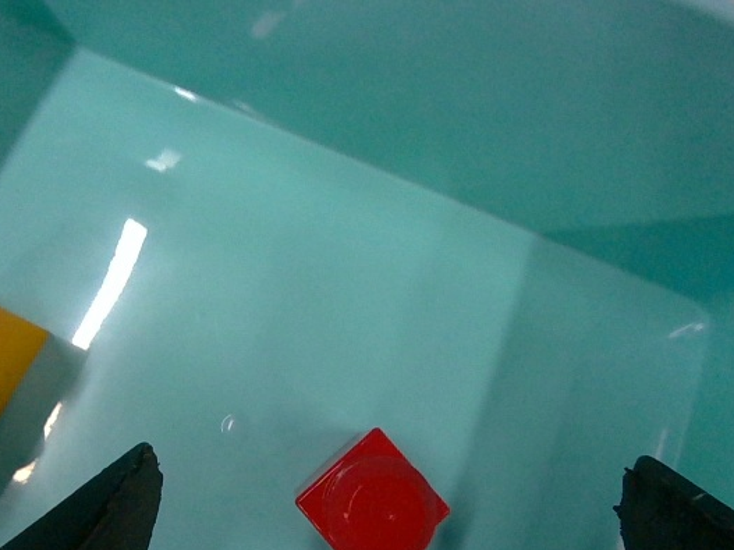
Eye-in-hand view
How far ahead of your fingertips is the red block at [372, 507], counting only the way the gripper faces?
approx. 0.017 m
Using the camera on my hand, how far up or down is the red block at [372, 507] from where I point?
down 0.026 m
